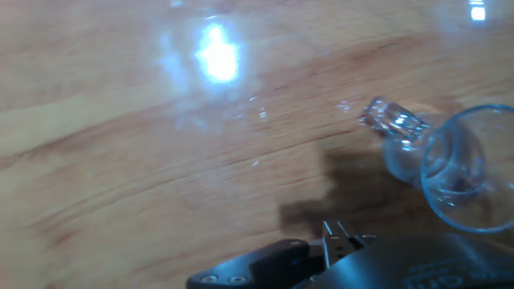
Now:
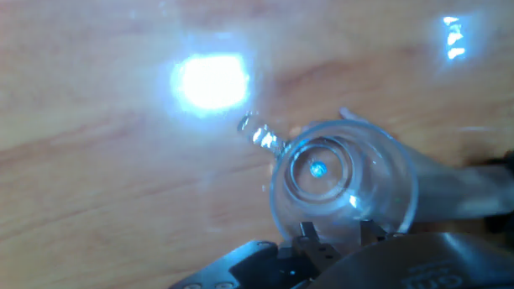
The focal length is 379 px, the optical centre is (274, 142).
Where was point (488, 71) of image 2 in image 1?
out of view
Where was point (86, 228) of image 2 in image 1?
[175, 194]
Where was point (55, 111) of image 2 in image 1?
[144, 86]
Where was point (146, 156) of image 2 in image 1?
[229, 128]
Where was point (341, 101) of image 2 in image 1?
[411, 74]
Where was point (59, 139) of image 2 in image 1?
[148, 112]
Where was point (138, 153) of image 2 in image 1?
[221, 125]
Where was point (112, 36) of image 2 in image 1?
[197, 14]
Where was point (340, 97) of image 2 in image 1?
[410, 71]
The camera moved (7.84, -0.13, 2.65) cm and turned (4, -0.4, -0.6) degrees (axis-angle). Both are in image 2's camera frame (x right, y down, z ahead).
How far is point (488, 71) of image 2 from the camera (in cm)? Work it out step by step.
Same point in image 1: out of view, so can't triangulate
Depth ≈ 36.6 cm
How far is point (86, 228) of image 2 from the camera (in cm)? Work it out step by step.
Same point in image 1: (175, 194)
Lens distortion: small
With the camera's turn undone = (175, 194) rotated by (-4, 0.4, 0.6) degrees = (176, 220)
Disparity in x = 176 - 86 = 90 px
Pixels from centre = 176 - 274 = -98 px
Depth = (focal length * move right - pixels from centre * move ahead) / disparity = (379 * 7.84 - (-98) * 2.65) / 90 = (2971.36 - (-259.7)) / 90 = 3231.06 / 90 = 35.9 cm
